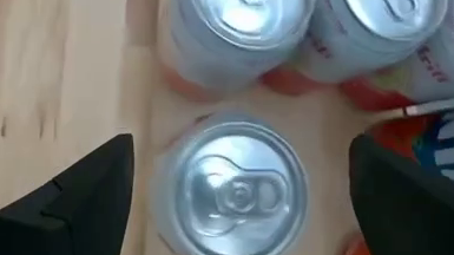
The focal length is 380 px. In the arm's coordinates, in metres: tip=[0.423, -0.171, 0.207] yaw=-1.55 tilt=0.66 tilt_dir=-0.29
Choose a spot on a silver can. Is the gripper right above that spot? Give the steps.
Silver can: pixel (229, 189)
Going straight down, the gripper lands at: (213, 161)
Offset right in the image ≈ 0.006 m
Offset up in the image ≈ -0.010 m
Image right, in the arm's axes = (cos(yaw), sin(yaw)) = (cos(-1.55), sin(-1.55)) = (0.021, -1.000)
Image up, in the arm's axes = (-sin(yaw), cos(yaw)) = (1.000, 0.021)
Move = offset right * image right + offset up * image up = 0.006 * (0.021, -1.000) + (-0.010) * (1.000, 0.021) = (-0.010, -0.006) m
New position = tip + move = (0.423, -0.171) + (-0.010, -0.006) = (0.413, -0.177) m
Length of the move = sqrt((-0.010)^2 + (-0.006)^2) = 0.012 m
Lined up (within 0.02 m)? 0.012 < 0.02, so yes
